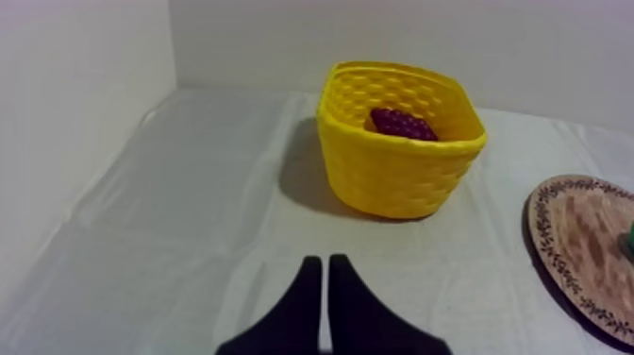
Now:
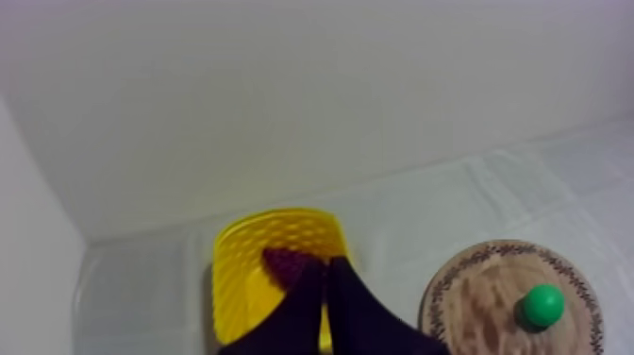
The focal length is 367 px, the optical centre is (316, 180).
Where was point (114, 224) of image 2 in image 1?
[217, 69]
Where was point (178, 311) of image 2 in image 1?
[255, 145]
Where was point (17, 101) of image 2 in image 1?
out of view
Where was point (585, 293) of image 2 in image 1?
out of view
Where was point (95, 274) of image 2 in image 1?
[176, 109]
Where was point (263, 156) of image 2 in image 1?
[391, 41]
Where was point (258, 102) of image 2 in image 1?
out of view
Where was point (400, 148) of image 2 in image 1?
[517, 85]
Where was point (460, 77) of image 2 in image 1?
[581, 35]
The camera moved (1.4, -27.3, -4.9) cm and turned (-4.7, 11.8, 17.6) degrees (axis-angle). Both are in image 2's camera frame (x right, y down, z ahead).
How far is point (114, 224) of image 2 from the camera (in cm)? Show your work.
Same point in image 1: (217, 69)
Lens distortion: too large to triangulate
Estimated depth ≈ 65.6 cm
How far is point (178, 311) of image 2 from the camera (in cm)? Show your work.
Same point in image 1: (255, 145)
Lens distortion: too large to triangulate
Estimated depth ≈ 56.7 cm
